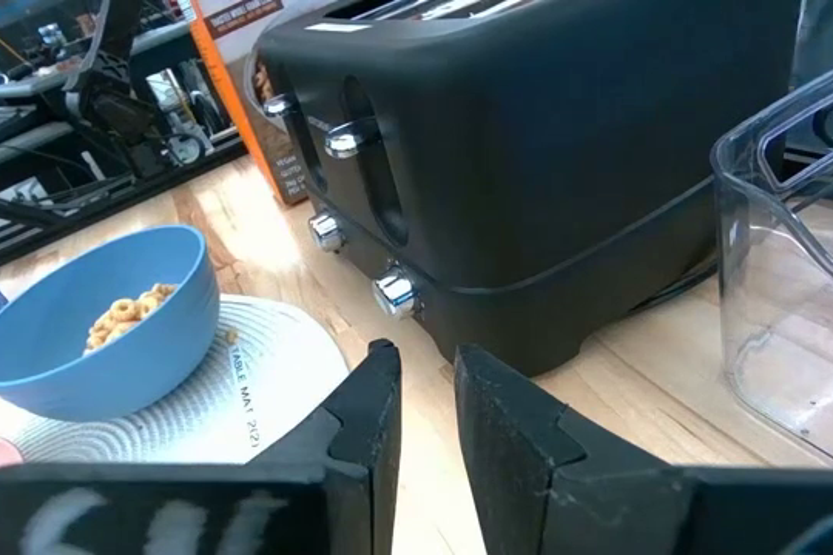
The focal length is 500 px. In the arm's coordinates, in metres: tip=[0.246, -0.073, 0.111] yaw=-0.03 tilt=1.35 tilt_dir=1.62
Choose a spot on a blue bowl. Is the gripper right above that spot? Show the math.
Blue bowl: at (26, 361)
Where the gripper would land: below the image
Offset right in the image ≈ -0.269 m
Offset up in the image ≈ 0.153 m
Image right, in the arm's axes = (cos(yaw), sin(yaw)) = (cos(-0.03), sin(-0.03)) = (1.000, -0.030)
Image up, in the arm's axes = (-sin(yaw), cos(yaw)) = (0.030, 1.000)
Move = offset right × image right + offset up × image up = -0.269 × (1.000, -0.030) + 0.153 × (0.030, 1.000) = (-0.264, 0.161) m
Target = tip + move = (0.246, -0.073) + (-0.264, 0.161) = (-0.018, 0.088) m
Distance to move = √((-0.264)² + 0.161²) = 0.309 m
Lined up (within 0.02 m)? 0.309 ≥ 0.02, so no
